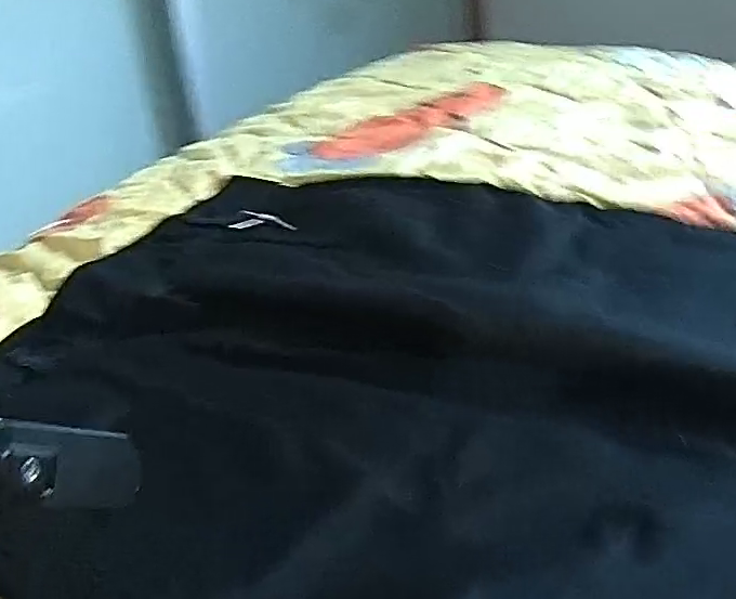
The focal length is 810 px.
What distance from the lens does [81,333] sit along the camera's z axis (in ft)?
1.354

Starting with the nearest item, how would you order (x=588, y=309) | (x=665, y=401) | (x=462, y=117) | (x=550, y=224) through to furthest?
1. (x=665, y=401)
2. (x=588, y=309)
3. (x=550, y=224)
4. (x=462, y=117)

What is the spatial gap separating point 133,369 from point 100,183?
0.785m

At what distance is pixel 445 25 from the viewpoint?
167.0cm

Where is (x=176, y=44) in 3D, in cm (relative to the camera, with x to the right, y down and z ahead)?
(-28.9, -37.6, 113.7)

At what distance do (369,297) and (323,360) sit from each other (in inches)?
1.37

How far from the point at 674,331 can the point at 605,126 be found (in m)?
0.385

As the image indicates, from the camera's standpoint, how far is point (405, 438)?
28.9 centimetres

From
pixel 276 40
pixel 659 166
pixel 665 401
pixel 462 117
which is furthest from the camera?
pixel 276 40

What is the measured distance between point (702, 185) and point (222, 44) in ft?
2.798

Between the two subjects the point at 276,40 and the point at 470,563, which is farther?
the point at 276,40

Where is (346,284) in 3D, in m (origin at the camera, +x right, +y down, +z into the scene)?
(-0.010, -0.007, 0.371)

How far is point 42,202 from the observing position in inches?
39.85

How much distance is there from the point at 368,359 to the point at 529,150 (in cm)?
33.0

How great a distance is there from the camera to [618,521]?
0.239m

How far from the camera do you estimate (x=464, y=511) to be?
253 mm

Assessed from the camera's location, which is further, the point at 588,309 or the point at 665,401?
the point at 588,309

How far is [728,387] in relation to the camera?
28.1 centimetres

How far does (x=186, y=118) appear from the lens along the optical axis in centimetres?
118.7

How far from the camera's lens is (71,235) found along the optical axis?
0.553 meters

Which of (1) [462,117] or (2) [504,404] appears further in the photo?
(1) [462,117]

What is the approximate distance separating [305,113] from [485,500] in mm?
612

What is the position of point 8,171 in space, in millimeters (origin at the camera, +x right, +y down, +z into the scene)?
(-463, -177, 963)
